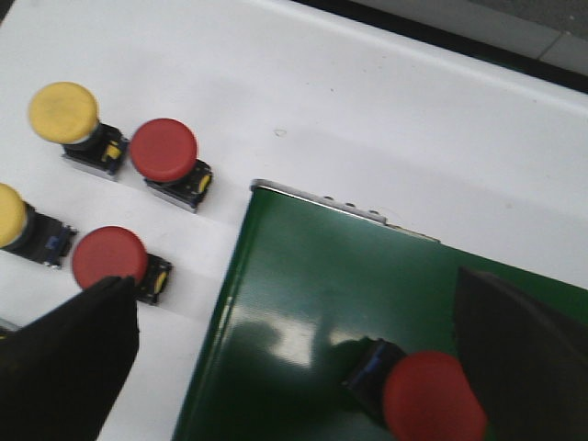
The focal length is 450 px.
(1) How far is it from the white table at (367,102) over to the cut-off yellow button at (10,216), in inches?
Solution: 10.0
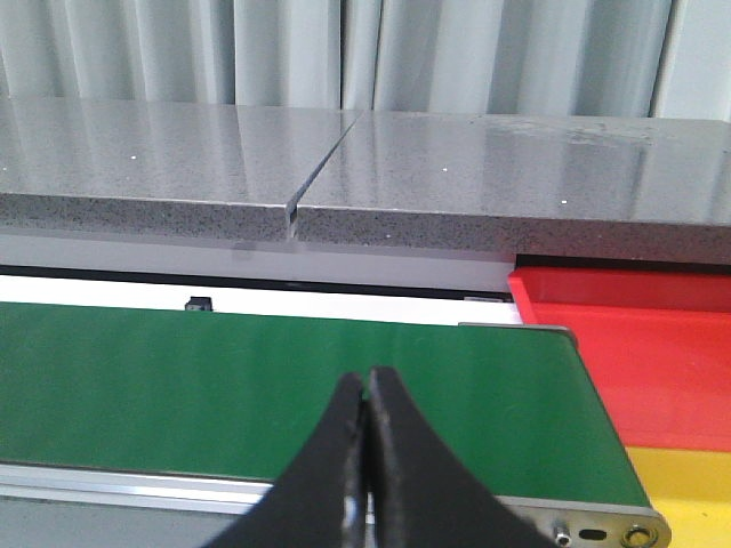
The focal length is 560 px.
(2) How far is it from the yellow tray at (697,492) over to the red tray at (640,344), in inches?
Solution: 7.4
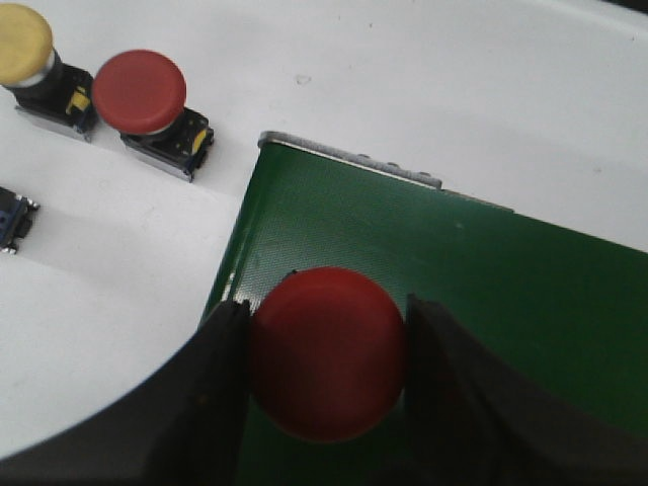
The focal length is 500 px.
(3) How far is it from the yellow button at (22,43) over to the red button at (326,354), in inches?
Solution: 7.4
